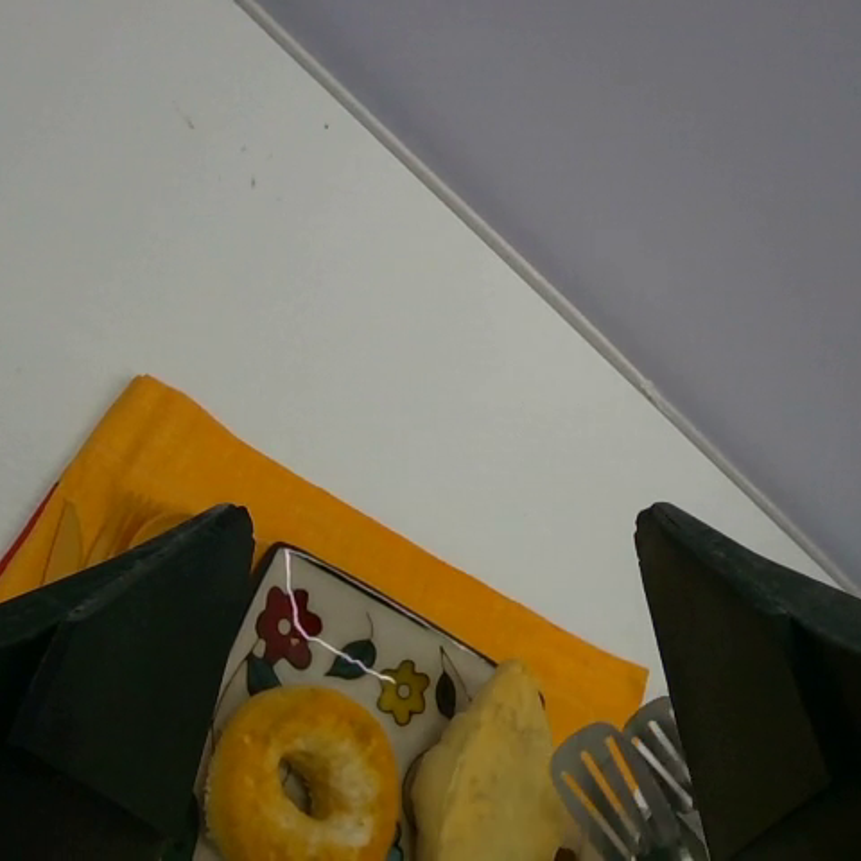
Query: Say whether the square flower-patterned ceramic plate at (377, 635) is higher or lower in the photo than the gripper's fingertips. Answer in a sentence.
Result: In the photo, the square flower-patterned ceramic plate at (377, 635) appears lower than the gripper's fingertips.
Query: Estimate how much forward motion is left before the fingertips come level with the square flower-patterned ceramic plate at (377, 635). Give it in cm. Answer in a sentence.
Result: Along the tool axis, the square flower-patterned ceramic plate at (377, 635) sits beyond the tool tip by 8.0 cm.
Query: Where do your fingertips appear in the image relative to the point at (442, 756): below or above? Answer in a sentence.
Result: The fingertips appear above the point at (442, 756) in the image.
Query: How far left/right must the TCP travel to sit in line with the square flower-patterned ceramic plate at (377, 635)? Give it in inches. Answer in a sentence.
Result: The lateral move that lines the hand up with the square flower-patterned ceramic plate at (377, 635) is 1.8 in to the left.
